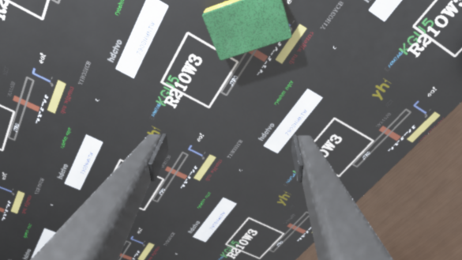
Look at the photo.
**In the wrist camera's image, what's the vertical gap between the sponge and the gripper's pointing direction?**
1.0 cm up

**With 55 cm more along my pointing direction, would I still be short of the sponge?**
no

